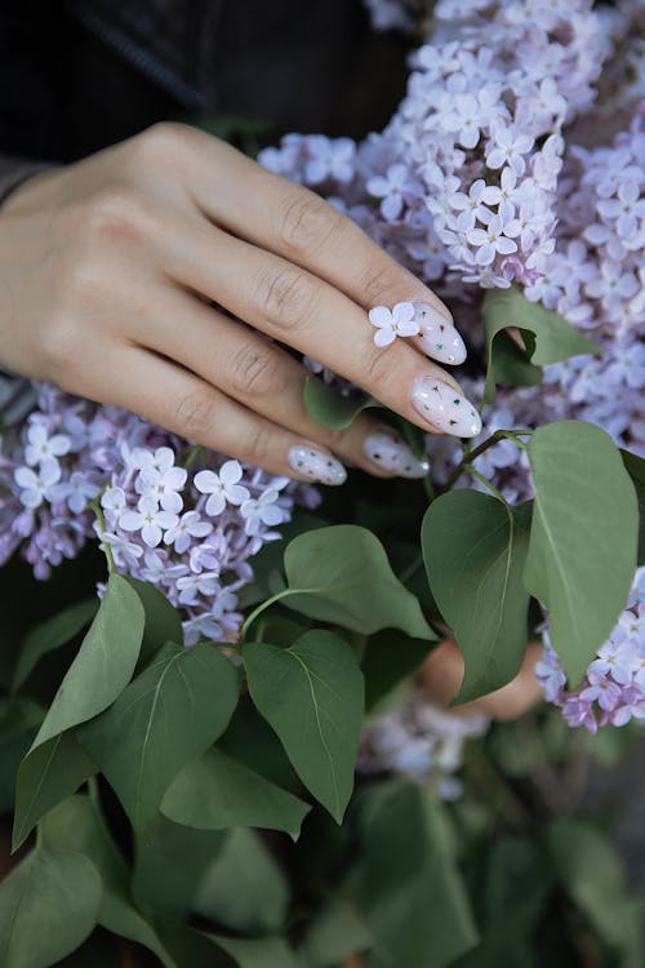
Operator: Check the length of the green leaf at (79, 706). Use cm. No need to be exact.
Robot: 6 cm.
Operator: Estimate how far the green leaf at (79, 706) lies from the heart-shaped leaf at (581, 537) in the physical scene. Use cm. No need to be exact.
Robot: 12 cm.
